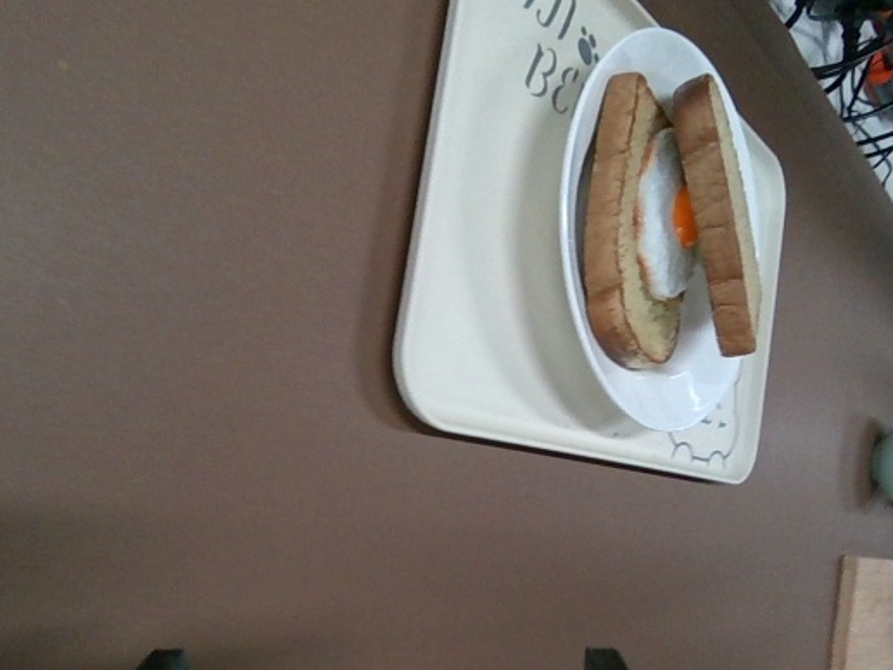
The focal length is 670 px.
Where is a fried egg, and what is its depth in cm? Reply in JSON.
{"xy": [664, 213], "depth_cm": 36.3}
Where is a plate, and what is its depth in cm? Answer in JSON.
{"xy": [669, 398], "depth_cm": 40.6}
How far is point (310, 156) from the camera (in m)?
0.254
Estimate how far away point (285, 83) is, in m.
0.245
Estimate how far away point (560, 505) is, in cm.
37.7
